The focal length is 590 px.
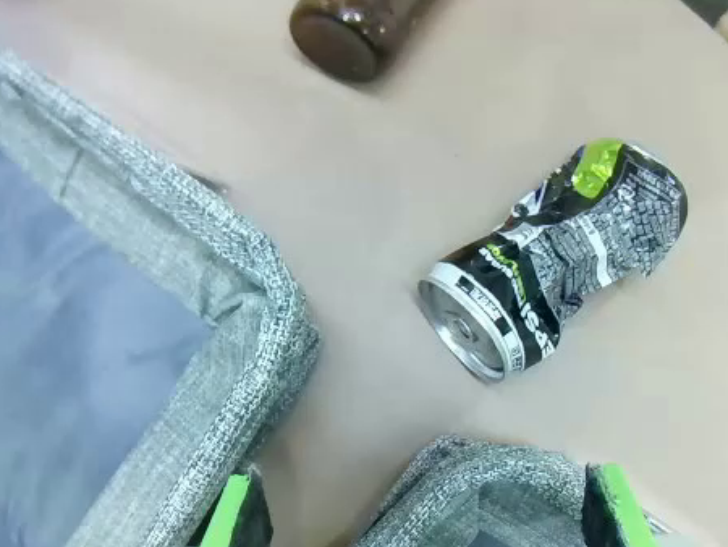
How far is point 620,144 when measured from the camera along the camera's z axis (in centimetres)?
25.7

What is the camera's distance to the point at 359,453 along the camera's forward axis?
25.0 centimetres

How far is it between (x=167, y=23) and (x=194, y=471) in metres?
0.249

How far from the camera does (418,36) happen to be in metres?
0.301

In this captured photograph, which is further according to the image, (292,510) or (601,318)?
(601,318)

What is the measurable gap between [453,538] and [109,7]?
0.336m

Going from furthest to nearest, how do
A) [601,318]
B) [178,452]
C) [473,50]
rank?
1. [473,50]
2. [601,318]
3. [178,452]

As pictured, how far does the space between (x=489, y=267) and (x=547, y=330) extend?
0.036 meters

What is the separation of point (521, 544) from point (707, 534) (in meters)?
0.115

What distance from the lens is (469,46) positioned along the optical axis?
302mm

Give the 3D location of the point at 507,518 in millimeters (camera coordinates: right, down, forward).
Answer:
(61, 105, 231)

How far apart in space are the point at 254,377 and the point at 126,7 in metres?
0.255

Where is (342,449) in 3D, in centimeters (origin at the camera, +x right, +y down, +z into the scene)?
(-1.0, 7.7, 25.0)

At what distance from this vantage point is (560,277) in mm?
231

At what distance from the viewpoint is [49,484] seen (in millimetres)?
230

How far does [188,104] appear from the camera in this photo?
28.4 centimetres

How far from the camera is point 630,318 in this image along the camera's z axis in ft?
0.892

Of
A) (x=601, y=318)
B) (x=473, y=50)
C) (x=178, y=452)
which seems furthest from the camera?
(x=473, y=50)

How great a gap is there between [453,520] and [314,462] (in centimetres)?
6.6

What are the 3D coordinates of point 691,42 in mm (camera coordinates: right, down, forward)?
(208, -156, 318)

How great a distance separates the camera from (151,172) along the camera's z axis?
178 millimetres

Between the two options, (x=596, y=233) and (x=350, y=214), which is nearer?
(x=596, y=233)

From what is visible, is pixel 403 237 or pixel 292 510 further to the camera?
pixel 403 237
